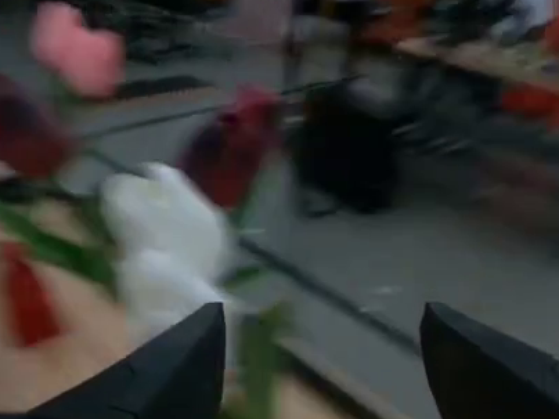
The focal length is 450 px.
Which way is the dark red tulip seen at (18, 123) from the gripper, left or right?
Left.
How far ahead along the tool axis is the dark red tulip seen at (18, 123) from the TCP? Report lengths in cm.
9.8 cm.
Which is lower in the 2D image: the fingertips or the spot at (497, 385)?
The spot at (497, 385).
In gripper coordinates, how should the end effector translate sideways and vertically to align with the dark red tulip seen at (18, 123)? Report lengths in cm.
12.3 cm to the left, 3.7 cm up.
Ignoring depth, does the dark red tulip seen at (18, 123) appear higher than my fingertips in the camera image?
Yes.
